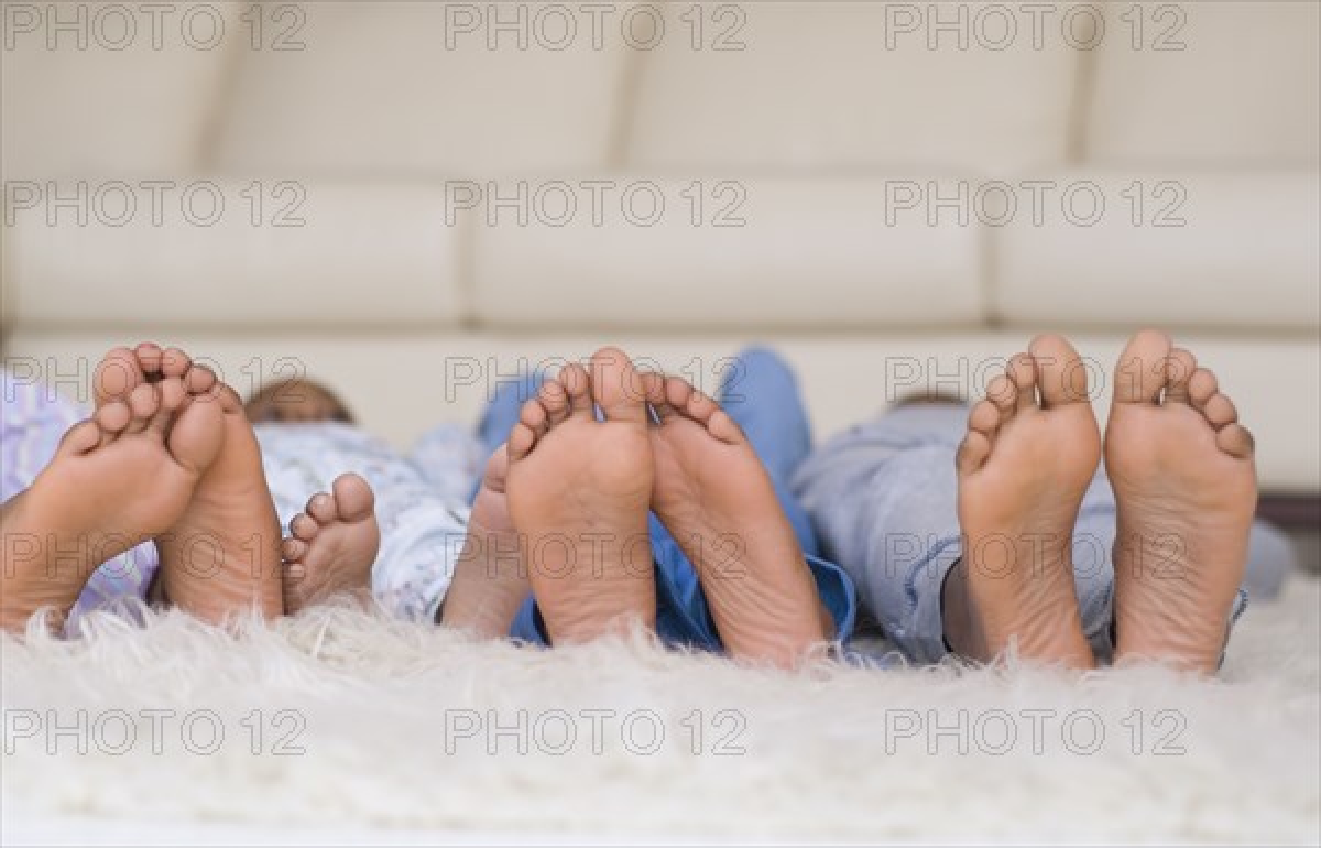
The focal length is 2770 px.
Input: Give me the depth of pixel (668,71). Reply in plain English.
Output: Looking through the camera, pixel (668,71) is about 423.8 cm away.
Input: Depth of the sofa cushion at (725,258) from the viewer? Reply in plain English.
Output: The depth of the sofa cushion at (725,258) is 347.0 cm.
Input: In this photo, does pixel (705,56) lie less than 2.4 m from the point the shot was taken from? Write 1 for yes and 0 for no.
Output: 0
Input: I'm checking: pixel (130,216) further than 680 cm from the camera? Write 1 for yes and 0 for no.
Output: 0
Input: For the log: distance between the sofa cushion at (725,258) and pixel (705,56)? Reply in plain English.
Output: The sofa cushion at (725,258) and pixel (705,56) sit about 81.6 cm from each other.
